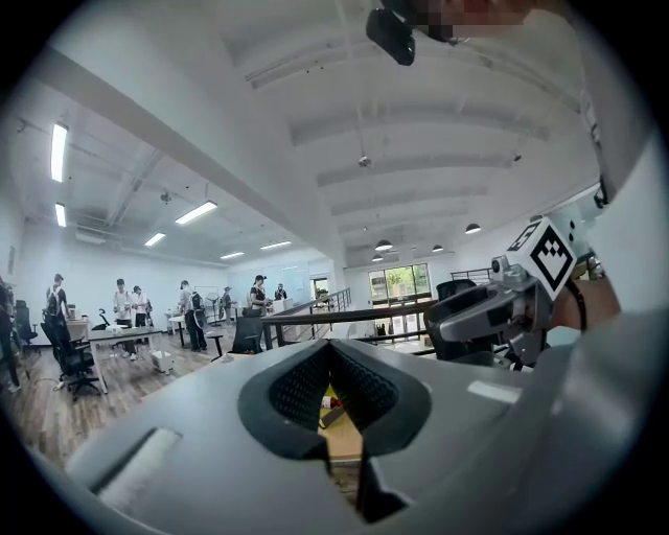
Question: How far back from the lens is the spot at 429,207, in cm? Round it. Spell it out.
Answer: Five hundred forty-three centimetres.

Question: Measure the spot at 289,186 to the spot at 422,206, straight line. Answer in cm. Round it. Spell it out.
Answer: Five hundred twenty-nine centimetres.

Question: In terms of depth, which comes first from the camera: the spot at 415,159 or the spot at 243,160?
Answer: The spot at 243,160.

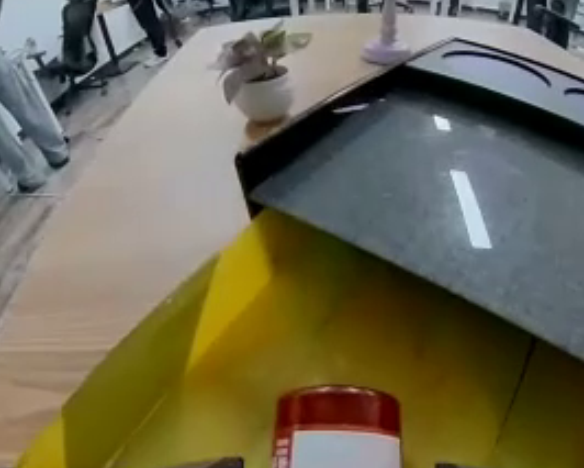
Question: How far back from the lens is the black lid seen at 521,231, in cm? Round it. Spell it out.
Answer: Twelve centimetres.

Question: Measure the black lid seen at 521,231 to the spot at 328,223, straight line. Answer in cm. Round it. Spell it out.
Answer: Eight centimetres.

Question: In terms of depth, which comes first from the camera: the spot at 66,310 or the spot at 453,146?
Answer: The spot at 453,146.

